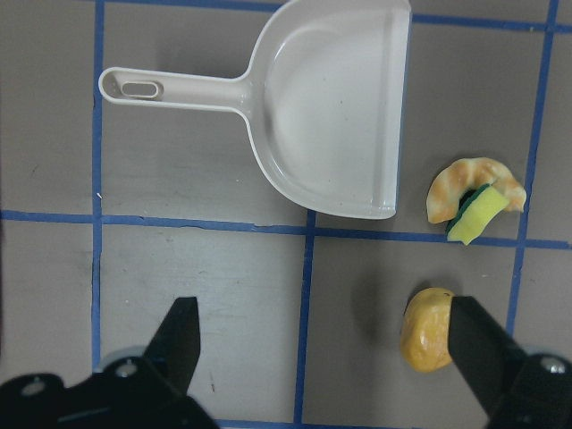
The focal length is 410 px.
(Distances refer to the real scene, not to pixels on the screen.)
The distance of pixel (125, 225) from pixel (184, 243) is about 6.9 cm.
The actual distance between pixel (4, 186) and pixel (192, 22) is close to 27.8 cm.
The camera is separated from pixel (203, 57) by 46.2 cm.
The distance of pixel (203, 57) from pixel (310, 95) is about 12.9 cm.
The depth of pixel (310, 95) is 44.5 cm.
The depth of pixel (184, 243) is 47.0 cm.
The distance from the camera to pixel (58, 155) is 46.0 cm.
